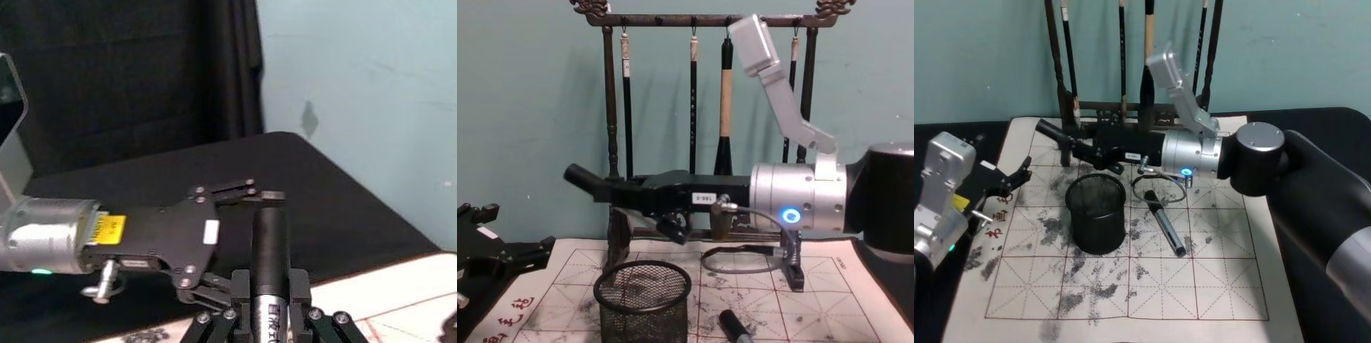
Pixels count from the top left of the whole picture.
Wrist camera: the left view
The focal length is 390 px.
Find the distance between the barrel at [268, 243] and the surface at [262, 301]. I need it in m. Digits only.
0.025

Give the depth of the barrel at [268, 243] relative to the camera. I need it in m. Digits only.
0.168

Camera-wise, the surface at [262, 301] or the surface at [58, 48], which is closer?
surface at [262, 301]

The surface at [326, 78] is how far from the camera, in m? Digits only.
0.619

